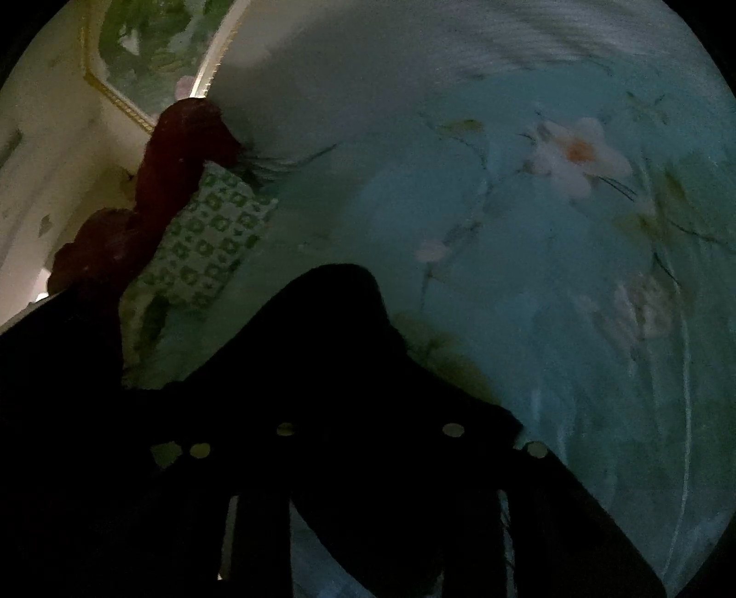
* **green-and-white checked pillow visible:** Yes
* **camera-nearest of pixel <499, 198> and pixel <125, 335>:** Pixel <499, 198>
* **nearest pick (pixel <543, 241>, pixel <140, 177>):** Pixel <543, 241>
